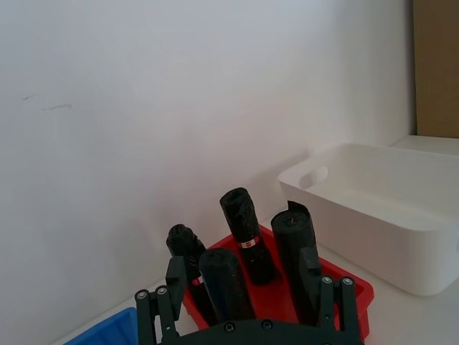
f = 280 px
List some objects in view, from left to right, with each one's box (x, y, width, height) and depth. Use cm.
1. black plastic bag roll: [166, 224, 51, 102], 35.5 cm
2. red plastic bin: [183, 226, 191, 114], 42.2 cm
3. black plastic bag roll: [199, 248, 56, 74], 27.3 cm
4. black plastic bag roll: [220, 188, 55, 96], 39.3 cm
5. black plastic bag roll: [271, 201, 47, 125], 29.7 cm
6. white plastic bin: [278, 144, 181, 152], 52.2 cm
7. brown cardboard box: [413, 0, 46, 138], 69.2 cm

